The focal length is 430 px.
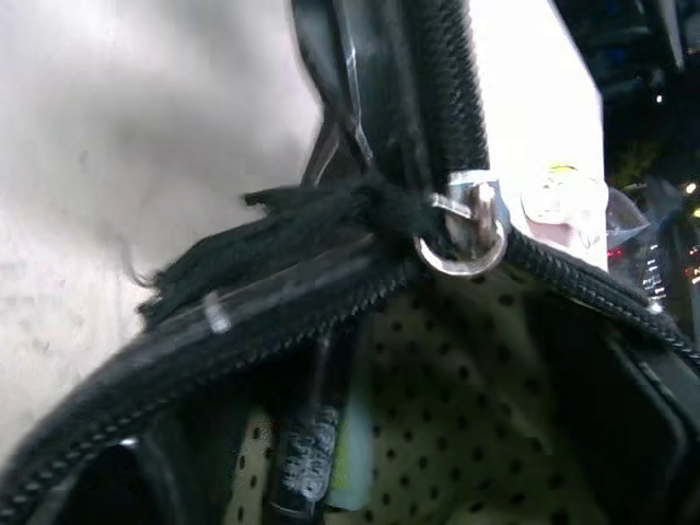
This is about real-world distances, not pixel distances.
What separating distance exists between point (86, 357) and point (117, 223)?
4.5cm

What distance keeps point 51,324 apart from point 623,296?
0.144 meters

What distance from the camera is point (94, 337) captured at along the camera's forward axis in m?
0.135

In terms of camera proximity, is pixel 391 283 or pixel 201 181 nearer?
pixel 391 283

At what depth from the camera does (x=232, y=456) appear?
0.077 metres

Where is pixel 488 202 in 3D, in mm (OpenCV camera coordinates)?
(19, -8, 58)

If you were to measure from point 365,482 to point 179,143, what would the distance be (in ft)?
0.451

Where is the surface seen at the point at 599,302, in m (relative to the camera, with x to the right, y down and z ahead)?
(0.036, 0.006, 0.060)

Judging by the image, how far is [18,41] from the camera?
0.132m

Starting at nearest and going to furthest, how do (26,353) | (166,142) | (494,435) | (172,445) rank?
(172,445) < (494,435) < (26,353) < (166,142)

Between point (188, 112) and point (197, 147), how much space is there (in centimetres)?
1.4

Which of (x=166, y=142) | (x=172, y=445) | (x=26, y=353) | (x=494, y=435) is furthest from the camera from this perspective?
(x=166, y=142)

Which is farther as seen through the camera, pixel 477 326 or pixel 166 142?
pixel 166 142

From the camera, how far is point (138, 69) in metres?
0.159

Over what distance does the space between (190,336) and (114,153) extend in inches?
4.72

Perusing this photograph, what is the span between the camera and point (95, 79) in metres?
0.147

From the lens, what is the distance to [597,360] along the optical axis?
6.4 centimetres

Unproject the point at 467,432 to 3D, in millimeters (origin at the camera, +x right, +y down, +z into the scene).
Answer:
(24, 34, 86)

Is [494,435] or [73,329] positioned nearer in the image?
[494,435]

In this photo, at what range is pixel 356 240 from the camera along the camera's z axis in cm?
6.4

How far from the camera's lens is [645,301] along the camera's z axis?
62 millimetres

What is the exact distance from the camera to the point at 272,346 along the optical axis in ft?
0.188

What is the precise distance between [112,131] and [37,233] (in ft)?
0.144
